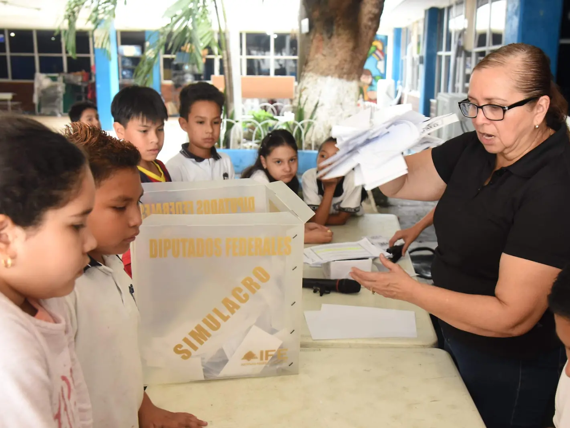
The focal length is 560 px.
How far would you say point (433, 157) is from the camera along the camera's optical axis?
1512mm

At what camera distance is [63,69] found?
56.9 feet

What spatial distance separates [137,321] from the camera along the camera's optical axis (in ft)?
3.64

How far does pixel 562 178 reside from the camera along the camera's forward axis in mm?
1139

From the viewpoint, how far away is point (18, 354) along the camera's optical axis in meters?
0.62

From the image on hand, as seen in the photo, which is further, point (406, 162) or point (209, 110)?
point (209, 110)

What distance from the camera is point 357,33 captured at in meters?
6.49

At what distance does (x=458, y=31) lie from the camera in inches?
355

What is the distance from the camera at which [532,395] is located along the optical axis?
1299 millimetres

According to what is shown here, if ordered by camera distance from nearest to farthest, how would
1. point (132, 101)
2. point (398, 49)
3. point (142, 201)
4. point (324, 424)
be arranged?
point (324, 424) → point (142, 201) → point (132, 101) → point (398, 49)

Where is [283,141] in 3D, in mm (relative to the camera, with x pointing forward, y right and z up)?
(2765, -9, 358)

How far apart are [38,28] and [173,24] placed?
13.8 m

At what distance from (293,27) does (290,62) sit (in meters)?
9.13

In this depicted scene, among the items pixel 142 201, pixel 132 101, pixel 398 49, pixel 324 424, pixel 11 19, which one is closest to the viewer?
pixel 324 424

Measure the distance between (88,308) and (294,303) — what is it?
16.8 inches

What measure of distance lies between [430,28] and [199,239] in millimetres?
11395

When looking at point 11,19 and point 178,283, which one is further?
point 11,19

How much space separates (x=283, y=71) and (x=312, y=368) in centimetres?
1597

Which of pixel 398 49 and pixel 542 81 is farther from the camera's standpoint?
pixel 398 49

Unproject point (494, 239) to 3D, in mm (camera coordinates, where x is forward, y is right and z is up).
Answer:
(1217, 459, -55)

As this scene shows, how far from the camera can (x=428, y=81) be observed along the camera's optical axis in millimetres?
11709

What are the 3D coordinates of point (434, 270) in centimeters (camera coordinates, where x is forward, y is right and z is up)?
(144, 38, -15)

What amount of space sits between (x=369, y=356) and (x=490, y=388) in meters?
0.29
